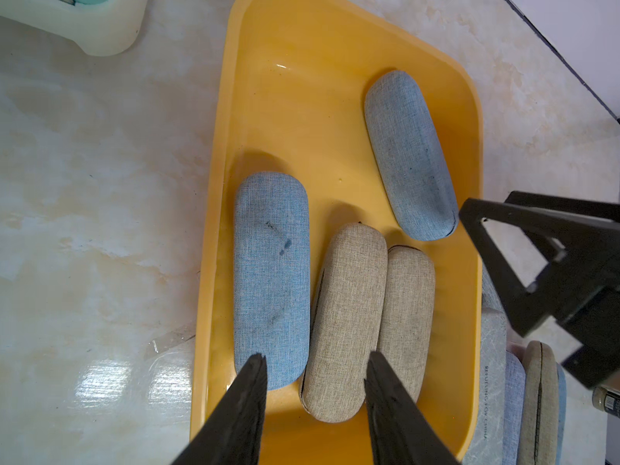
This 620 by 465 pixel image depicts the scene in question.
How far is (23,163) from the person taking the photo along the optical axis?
0.164 metres

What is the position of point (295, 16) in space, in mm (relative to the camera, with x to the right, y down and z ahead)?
(-11, -155, 195)

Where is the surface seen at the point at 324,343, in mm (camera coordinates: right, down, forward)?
(12, 84, 213)

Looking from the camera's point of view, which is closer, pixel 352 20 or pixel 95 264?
pixel 95 264

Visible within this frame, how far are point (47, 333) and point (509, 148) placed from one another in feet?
1.828

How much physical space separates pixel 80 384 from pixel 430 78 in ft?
1.223

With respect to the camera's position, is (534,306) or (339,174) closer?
(534,306)

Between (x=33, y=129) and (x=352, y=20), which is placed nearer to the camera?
(x=33, y=129)

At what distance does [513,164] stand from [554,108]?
0.182 meters

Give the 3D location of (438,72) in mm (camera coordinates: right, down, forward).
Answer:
(125, -146, 248)

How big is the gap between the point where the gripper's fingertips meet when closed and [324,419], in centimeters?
15.3

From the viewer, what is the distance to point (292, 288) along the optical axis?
7.79 inches

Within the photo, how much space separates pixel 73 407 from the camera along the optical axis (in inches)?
6.92

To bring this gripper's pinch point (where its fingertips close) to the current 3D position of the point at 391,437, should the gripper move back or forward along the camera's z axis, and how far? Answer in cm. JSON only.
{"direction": "back", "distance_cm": 2.7}

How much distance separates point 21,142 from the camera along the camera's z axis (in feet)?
0.535

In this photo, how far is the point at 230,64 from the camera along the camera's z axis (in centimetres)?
15.2

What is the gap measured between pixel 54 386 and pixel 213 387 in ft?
0.323

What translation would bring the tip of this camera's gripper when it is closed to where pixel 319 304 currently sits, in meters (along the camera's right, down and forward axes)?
(0.008, 0.009, 0.126)

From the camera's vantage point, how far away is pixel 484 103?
1.210 feet

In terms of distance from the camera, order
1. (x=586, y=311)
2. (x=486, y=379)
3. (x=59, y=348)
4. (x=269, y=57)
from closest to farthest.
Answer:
(x=586, y=311) → (x=59, y=348) → (x=269, y=57) → (x=486, y=379)

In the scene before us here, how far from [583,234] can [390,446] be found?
0.133 metres

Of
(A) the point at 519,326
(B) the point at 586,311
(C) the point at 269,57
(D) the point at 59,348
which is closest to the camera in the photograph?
(B) the point at 586,311

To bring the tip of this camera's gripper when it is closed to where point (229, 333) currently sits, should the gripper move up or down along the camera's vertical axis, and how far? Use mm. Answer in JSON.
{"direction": "down", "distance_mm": 28}

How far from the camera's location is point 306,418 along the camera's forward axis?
0.787 ft

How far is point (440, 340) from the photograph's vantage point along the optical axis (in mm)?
269

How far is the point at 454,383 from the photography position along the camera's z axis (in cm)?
25.5

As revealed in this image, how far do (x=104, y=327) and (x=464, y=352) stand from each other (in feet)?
0.990
